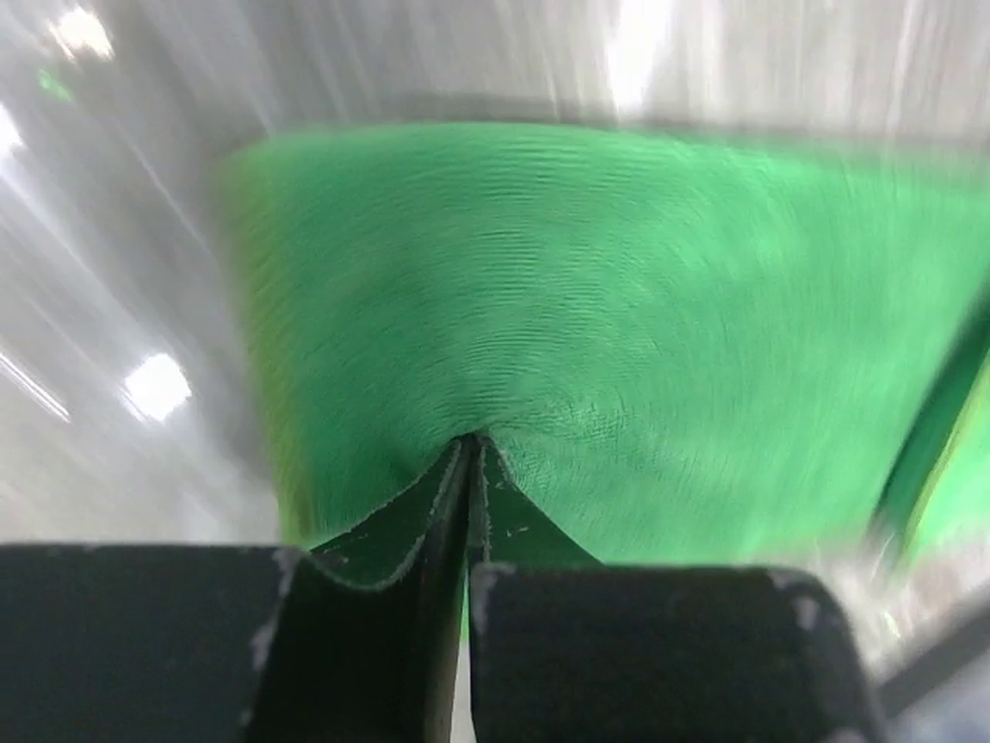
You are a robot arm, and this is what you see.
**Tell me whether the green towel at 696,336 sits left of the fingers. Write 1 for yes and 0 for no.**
0

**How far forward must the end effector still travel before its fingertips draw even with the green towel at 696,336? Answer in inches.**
1.1 in.

